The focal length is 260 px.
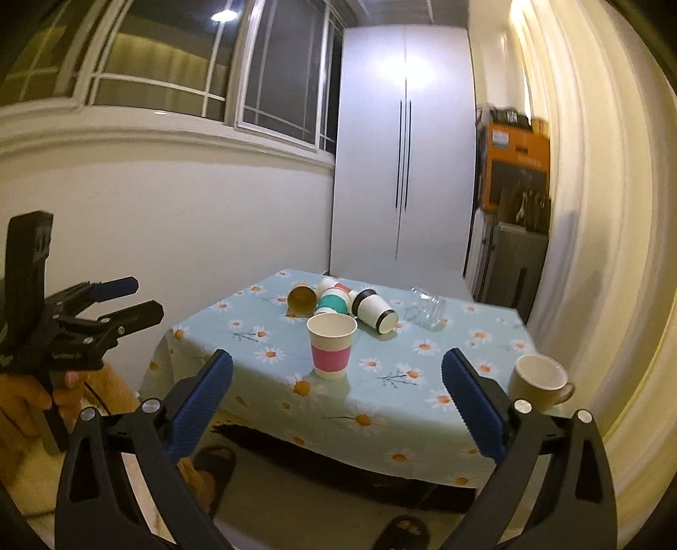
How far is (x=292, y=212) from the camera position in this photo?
1.466 m

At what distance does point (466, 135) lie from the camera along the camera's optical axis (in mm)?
1380

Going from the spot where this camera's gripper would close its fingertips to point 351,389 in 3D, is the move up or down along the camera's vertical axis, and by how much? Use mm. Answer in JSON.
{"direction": "down", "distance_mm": 130}

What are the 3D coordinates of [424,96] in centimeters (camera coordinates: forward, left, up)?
(139.4, -62.1, 128.1)

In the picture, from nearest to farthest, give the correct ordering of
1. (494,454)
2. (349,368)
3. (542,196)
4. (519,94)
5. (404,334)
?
(494,454) < (349,368) < (404,334) < (542,196) < (519,94)

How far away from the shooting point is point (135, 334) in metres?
0.633

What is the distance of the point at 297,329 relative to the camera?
540 mm

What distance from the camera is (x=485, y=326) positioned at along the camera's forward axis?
569 millimetres

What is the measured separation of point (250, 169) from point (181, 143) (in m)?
0.400

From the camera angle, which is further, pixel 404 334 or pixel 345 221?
pixel 345 221

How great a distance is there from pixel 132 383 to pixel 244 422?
499mm

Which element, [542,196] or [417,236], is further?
[417,236]

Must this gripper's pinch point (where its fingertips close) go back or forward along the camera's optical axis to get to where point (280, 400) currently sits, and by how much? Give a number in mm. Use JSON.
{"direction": "forward", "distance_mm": 257}

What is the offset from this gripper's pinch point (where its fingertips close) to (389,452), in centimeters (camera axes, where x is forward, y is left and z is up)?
(20.3, -8.2, -22.9)

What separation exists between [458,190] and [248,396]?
1.691 meters

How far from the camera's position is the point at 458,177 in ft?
4.929

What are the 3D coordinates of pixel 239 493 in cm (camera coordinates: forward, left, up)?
(47.3, 25.1, -55.6)

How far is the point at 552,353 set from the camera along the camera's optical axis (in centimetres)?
79.9

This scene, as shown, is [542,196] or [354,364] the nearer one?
[354,364]

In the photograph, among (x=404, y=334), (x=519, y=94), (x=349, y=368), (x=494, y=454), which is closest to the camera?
(x=494, y=454)

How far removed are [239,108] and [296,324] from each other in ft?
3.041

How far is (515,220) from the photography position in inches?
41.97

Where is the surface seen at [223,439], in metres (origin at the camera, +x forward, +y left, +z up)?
(0.640, 0.347, -0.491)

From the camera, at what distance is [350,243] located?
1.937 m

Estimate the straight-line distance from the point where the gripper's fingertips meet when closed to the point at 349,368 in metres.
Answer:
0.316

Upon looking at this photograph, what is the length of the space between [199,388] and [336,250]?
1.933m

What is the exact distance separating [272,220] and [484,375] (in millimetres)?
1190
